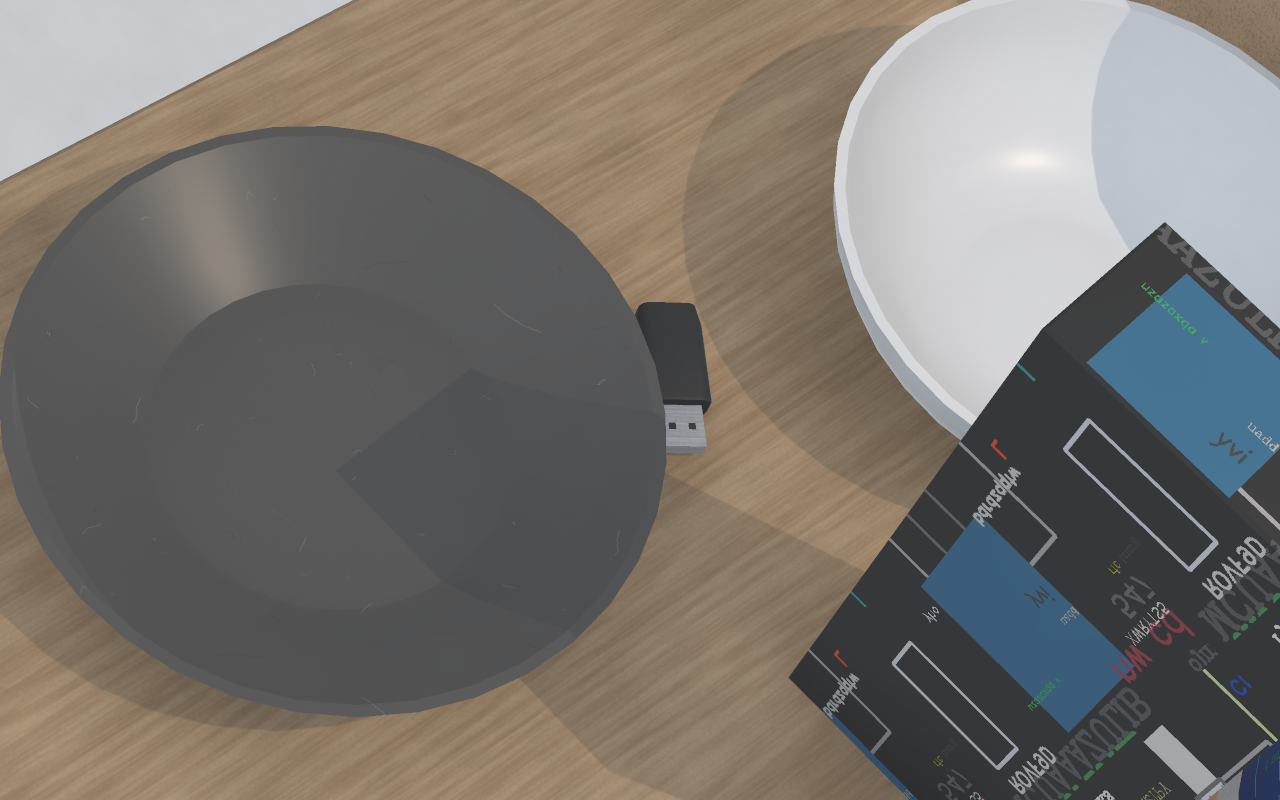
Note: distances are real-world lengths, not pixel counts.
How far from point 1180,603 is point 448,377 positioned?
21.8 cm

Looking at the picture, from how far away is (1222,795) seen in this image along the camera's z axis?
677 mm

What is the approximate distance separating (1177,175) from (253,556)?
0.287 meters

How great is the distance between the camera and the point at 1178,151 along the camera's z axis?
29.82 inches

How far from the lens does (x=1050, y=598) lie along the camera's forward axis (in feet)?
1.868

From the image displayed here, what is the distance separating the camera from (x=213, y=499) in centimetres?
65.0

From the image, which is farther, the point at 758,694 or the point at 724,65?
the point at 724,65

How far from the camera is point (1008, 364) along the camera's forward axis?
28.57 inches

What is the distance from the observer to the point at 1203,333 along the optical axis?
20.80 inches

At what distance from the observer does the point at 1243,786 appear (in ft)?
2.179

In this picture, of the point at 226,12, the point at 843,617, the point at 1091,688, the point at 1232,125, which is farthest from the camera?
the point at 226,12

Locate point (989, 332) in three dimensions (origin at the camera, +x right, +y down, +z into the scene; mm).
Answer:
(95, -18, 729)

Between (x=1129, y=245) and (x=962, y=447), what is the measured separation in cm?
21.3

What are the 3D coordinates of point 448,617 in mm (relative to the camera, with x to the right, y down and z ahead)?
(-46, 52, 644)

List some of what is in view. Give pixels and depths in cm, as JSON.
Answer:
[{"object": "plate", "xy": [332, 421], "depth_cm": 66.8}, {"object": "bowl", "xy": [1043, 178], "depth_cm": 75.7}]

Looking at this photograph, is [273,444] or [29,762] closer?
[29,762]

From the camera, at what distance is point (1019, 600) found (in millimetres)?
578

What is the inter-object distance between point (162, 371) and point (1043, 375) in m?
0.239
